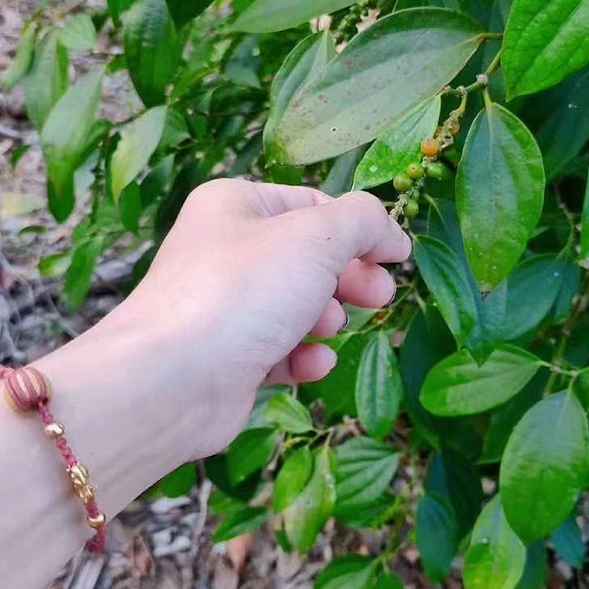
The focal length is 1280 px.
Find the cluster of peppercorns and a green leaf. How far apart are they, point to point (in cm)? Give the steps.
Cluster of peppercorns: pixel (425, 167), depth: about 36.8 cm
Green leaf: pixel (374, 84), depth: about 37.8 cm
Difference across the image: about 3.0 cm
Depth difference = 37.8 - 36.8 = 1.0 cm
Straight-line distance = sqrt(difference across the image^2 + depth difference^2) = sqrt(3.0^2 + 1.0^2) = 3.2 cm
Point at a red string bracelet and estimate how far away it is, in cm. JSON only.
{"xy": [37, 400], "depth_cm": 38.7}
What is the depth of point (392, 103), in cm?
37.4
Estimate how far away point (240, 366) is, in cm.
43.6
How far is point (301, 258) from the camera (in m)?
0.412
